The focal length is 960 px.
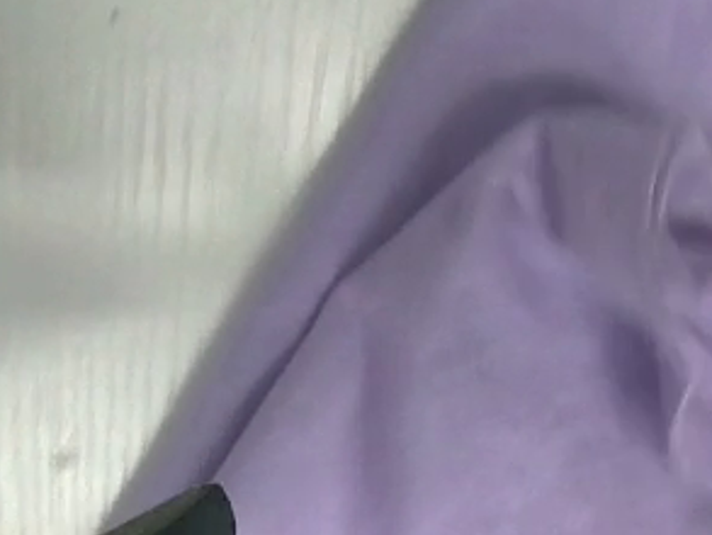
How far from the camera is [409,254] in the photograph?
0.207 metres

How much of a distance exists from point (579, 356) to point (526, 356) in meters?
0.015

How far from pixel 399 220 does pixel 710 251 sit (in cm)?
7.8

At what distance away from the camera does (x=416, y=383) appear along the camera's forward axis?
0.711 ft

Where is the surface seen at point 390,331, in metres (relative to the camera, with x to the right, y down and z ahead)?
(0.007, 0.014, 0.212)

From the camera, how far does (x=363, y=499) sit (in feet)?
0.726

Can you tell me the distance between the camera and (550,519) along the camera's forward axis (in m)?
0.240

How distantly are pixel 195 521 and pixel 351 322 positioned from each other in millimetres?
77

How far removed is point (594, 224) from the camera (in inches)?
8.61

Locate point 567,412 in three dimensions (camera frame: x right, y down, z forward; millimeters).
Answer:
(51, 35, 233)

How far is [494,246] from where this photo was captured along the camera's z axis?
0.702ft

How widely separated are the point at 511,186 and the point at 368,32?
44 mm

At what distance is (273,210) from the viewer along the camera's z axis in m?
0.198

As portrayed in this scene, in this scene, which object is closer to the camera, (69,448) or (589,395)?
(69,448)

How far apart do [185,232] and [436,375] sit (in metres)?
0.063

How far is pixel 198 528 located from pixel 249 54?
91 mm

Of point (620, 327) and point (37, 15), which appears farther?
point (620, 327)

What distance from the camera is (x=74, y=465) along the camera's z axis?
20.0 centimetres

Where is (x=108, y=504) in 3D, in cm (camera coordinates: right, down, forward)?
(-5.1, 4.9, 20.3)

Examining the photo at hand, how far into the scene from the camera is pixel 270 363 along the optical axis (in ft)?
0.680
